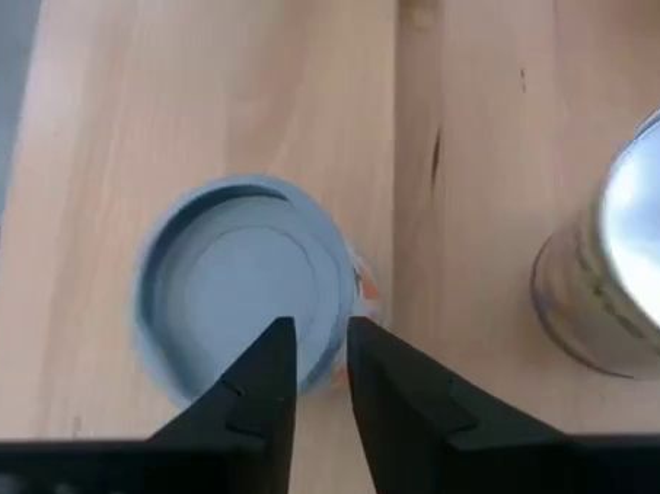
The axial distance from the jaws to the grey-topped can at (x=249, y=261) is 0.02 m.
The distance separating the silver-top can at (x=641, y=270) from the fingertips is 0.07 m.
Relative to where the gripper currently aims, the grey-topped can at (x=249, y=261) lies 0.02 m left and 0.01 m up.
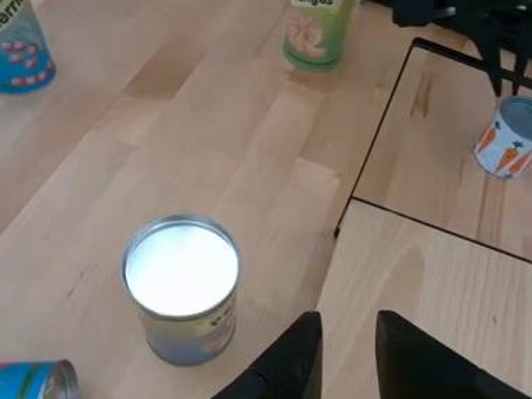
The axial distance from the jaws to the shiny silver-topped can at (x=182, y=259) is 0.15 m.
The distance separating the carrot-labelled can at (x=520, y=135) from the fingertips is 0.40 m.
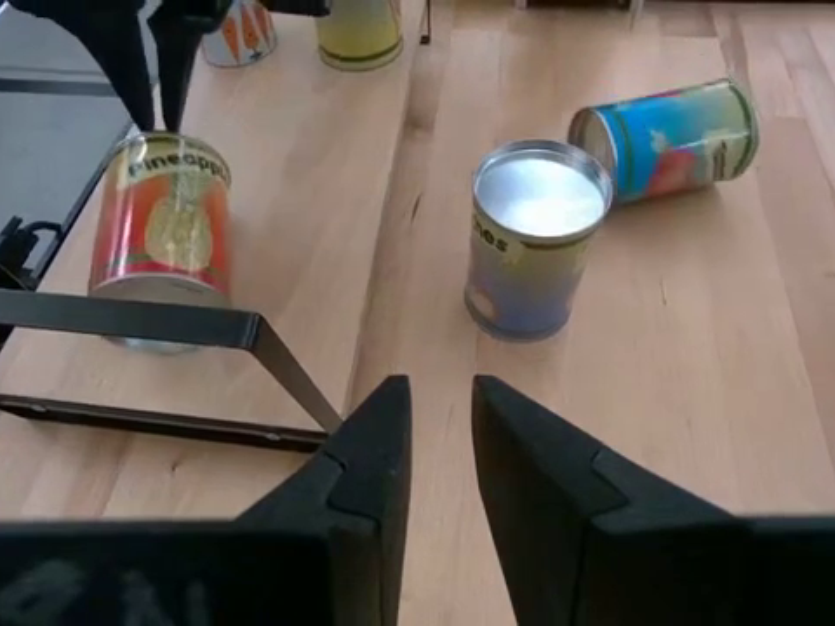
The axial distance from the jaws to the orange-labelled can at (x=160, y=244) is 0.17 m.
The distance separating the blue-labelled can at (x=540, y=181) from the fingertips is 0.20 m.
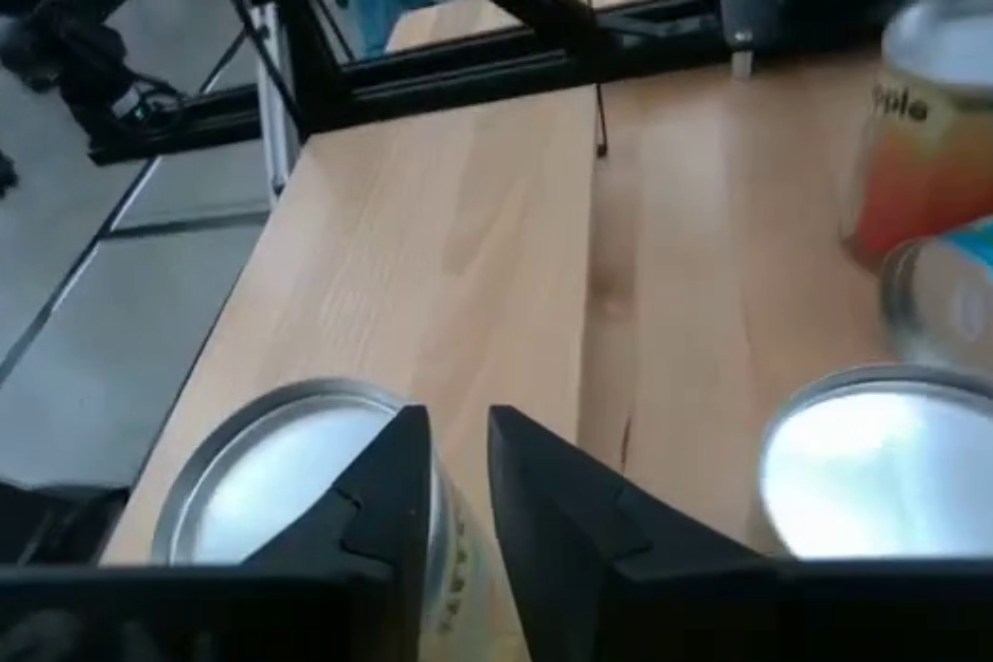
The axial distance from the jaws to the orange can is 0.13 m.
